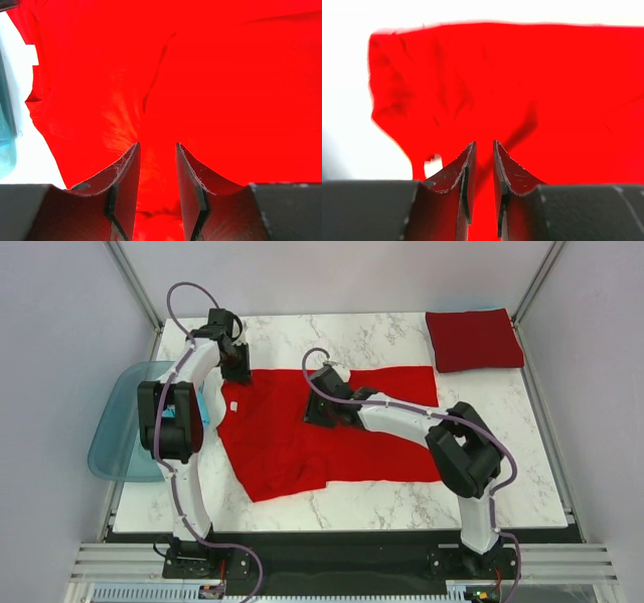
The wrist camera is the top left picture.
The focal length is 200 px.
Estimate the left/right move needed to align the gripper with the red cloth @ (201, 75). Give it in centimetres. right 3.9 cm
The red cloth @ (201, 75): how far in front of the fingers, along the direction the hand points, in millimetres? 62 mm
